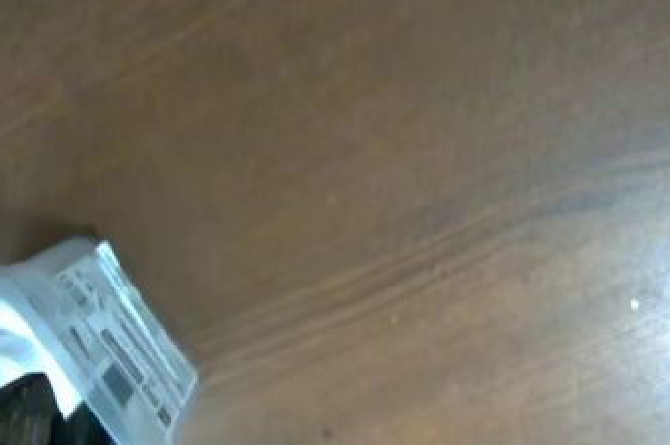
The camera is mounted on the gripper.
the container at [67, 325] distance (gripper tips) (inches): 8.4
